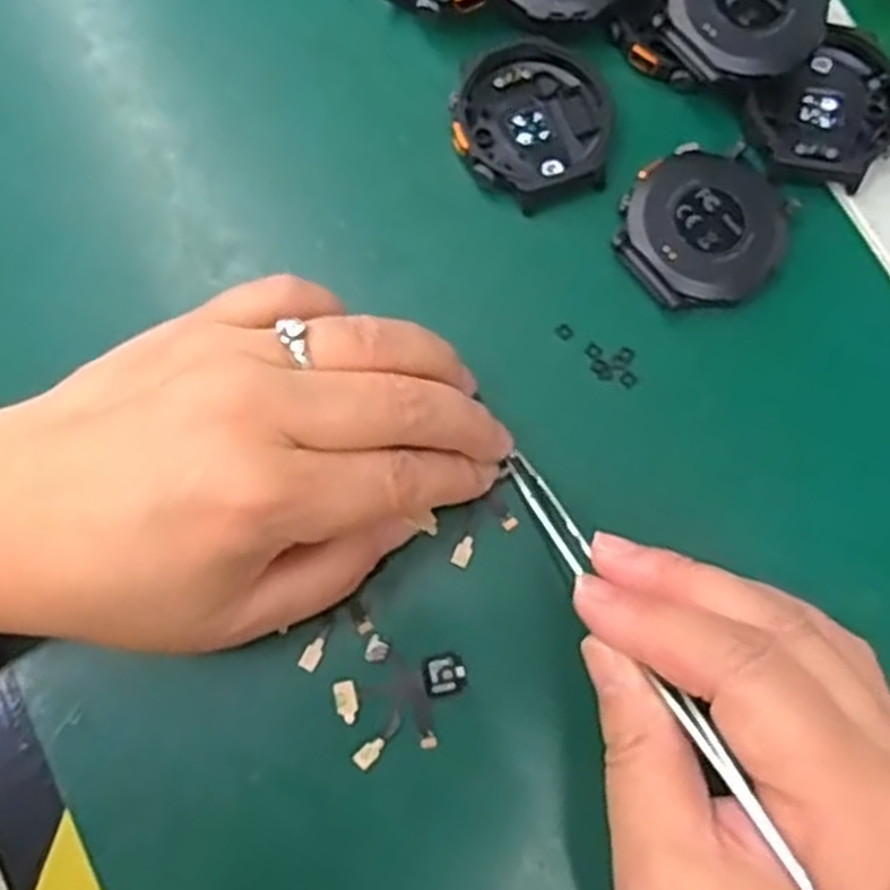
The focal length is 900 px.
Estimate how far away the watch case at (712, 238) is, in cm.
27.7
